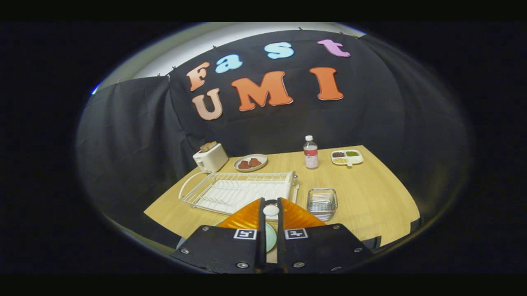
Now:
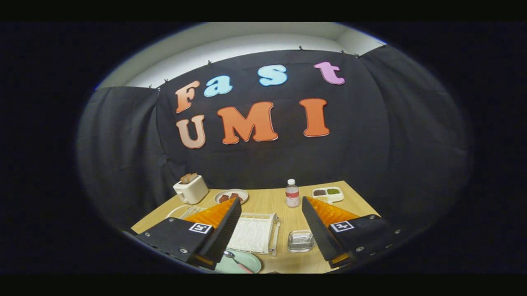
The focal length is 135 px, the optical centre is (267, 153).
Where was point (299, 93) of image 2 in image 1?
[308, 64]
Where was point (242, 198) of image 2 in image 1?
[261, 161]
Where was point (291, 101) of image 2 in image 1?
[301, 69]
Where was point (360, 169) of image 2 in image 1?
[376, 135]
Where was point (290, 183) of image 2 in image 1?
[308, 139]
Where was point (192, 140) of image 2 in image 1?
[209, 112]
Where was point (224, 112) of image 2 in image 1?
[238, 83]
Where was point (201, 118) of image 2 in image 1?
[216, 91]
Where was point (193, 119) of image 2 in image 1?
[209, 93]
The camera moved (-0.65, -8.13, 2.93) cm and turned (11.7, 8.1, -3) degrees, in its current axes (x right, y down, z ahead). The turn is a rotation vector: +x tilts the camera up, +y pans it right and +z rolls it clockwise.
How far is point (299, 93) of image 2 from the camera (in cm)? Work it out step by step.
Match in image 1: (308, 64)
Lens distortion: too large to triangulate
Estimated depth ≈ 72.3 cm
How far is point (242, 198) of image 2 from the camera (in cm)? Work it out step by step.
Match in image 1: (261, 161)
Lens distortion: too large to triangulate
Estimated depth ≈ 70.5 cm
